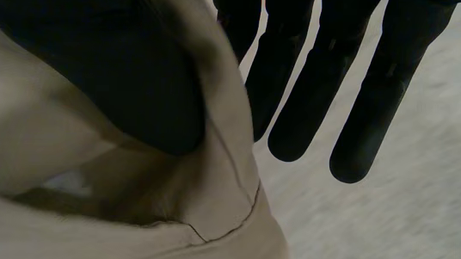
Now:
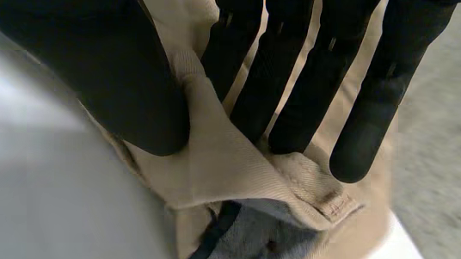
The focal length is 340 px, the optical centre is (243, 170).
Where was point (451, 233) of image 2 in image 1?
out of view
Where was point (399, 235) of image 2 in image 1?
out of view
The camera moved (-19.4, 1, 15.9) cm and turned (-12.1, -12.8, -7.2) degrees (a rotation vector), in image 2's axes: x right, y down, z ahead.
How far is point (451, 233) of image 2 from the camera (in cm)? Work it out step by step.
Match in image 1: out of view, so can't triangulate
Depth by eye ≈ 51.2 cm
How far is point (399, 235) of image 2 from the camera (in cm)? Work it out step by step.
Match in image 1: out of view, so can't triangulate
Depth by eye ≈ 48.4 cm
